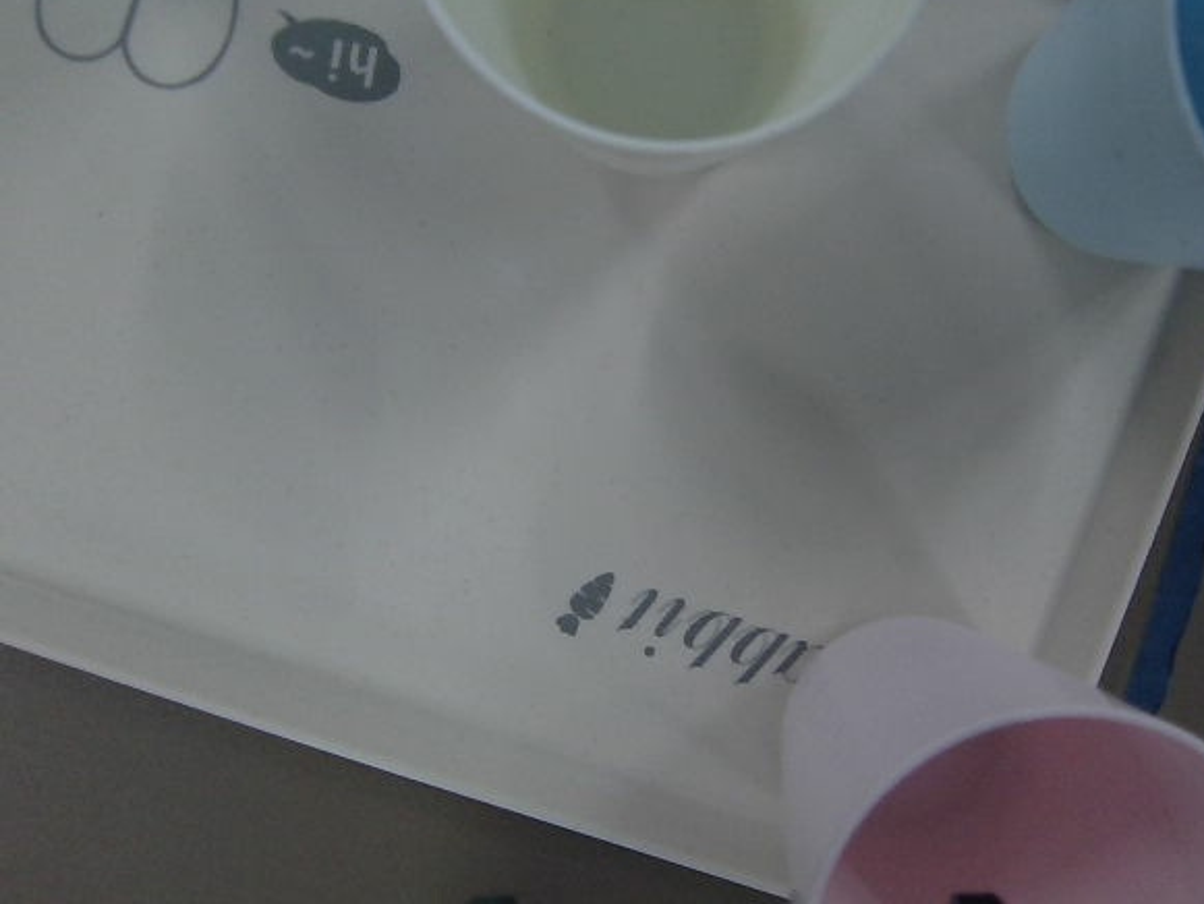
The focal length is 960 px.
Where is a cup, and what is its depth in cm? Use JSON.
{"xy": [674, 38], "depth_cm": 20.8}
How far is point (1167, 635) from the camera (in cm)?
22.7
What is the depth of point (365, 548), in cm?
21.6
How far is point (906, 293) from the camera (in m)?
0.215
